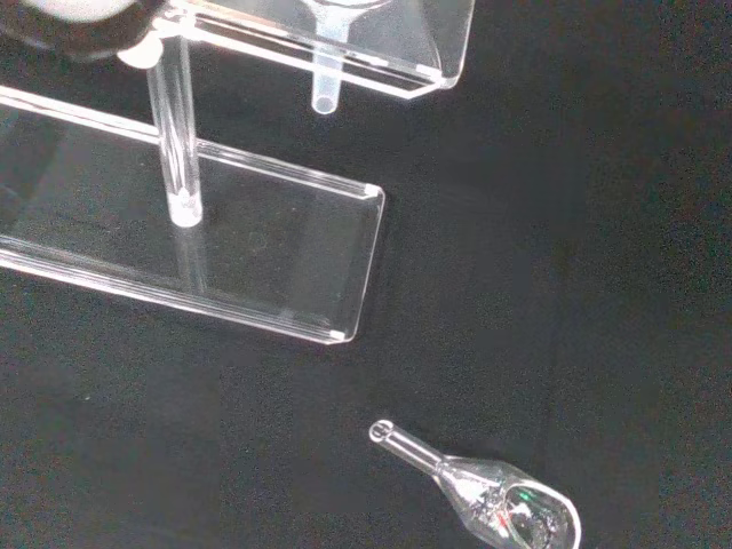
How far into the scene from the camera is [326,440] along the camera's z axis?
337 millimetres

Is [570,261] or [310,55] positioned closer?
[310,55]

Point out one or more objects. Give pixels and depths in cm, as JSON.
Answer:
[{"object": "base plate", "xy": [240, 246], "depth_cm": 37.3}, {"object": "stopper", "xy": [492, 509], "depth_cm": 32.8}]

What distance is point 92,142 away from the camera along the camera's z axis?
384mm

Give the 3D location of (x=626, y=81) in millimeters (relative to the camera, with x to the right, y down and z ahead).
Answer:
(175, -133, 481)

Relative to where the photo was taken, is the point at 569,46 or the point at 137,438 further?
the point at 569,46

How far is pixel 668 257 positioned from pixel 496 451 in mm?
168

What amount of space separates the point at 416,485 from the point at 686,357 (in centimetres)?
17.4

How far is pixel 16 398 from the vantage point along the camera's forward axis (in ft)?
1.05

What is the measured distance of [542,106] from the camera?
457 millimetres

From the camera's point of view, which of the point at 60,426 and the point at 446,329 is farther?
the point at 446,329

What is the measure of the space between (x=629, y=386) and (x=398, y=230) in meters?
0.15

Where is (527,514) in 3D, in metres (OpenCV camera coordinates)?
(0.074, 0.111, 0.327)

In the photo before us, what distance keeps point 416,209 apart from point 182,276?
13.7 centimetres

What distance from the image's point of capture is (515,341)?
37.9 centimetres

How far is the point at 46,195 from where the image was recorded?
36.6 cm

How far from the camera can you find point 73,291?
1.137 ft

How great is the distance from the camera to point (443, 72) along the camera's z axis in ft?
0.66
